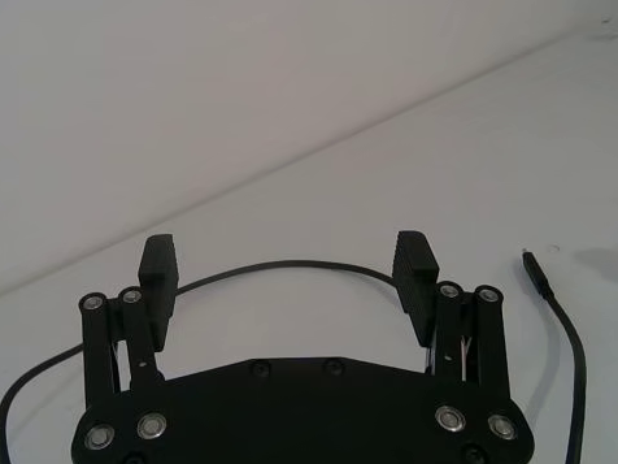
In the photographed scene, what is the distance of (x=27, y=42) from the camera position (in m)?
0.353

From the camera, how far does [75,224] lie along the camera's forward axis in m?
0.438

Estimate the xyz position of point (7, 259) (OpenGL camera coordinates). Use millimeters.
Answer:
(-258, -24, -417)

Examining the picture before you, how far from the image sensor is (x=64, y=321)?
1.234 feet

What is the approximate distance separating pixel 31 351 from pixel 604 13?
88.1 centimetres

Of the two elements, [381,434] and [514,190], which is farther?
[514,190]

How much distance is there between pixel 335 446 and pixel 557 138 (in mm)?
503

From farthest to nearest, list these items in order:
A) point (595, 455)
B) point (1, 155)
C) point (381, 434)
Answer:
point (1, 155) > point (595, 455) > point (381, 434)

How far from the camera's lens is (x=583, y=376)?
0.289 meters

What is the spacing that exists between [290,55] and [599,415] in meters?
0.379

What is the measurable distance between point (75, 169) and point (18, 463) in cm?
23.1

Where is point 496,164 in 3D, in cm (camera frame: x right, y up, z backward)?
(17.4, 6.4, -48.8)

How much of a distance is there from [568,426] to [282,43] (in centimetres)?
37.9

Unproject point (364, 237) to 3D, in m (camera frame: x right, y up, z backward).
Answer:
(0.042, -0.004, -0.405)

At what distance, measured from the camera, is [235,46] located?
45.1cm

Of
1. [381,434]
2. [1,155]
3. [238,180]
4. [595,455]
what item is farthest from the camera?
[238,180]

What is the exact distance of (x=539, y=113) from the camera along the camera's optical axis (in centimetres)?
57.6

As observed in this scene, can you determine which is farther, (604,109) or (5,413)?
(604,109)

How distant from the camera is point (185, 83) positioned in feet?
1.442

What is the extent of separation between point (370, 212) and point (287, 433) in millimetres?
342

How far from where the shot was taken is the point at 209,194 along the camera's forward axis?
0.507m

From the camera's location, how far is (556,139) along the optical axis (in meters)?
0.522

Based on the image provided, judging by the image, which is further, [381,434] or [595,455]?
[595,455]
